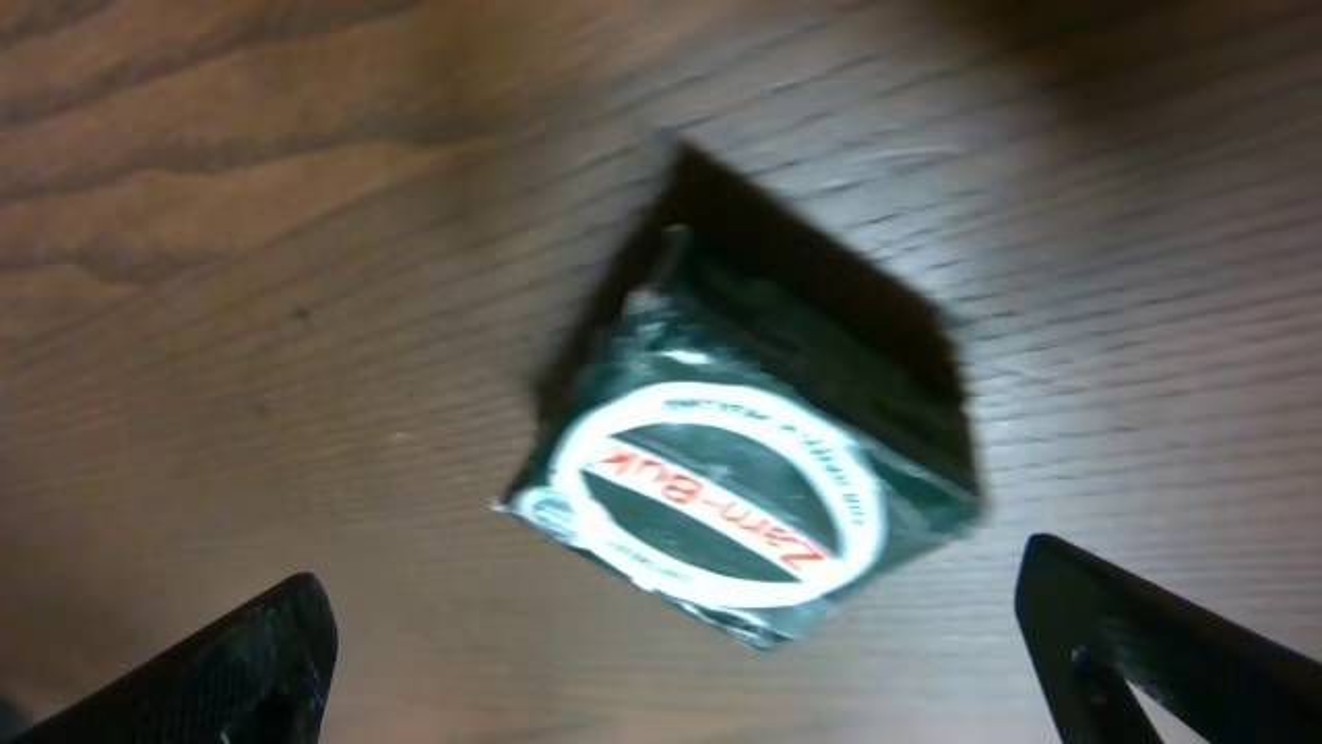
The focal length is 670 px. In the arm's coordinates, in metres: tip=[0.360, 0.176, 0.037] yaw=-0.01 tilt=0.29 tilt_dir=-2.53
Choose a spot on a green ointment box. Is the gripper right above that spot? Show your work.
Green ointment box: pixel (750, 466)
Going straight down, the gripper lands at: (685, 506)
Offset right in the picture ≈ 0.010 m
Offset up in the picture ≈ 0.011 m
Picture right, in the arm's axes = (cos(yaw), sin(yaw)) = (cos(-0.01), sin(-0.01)) = (1.000, -0.010)
Picture up, in the arm's axes = (-sin(yaw), cos(yaw)) = (0.010, 1.000)
Move = offset right * picture right + offset up * picture up = 0.010 * (1.000, -0.010) + 0.011 * (0.010, 1.000) = (0.010, 0.011) m
Target = tip + move = (0.360, 0.176) + (0.010, 0.011) = (0.370, 0.187) m
Length of the move = sqrt(0.010^2 + 0.011^2) = 0.015 m
Lined up (within 0.02 m)? 0.015 < 0.02, so yes
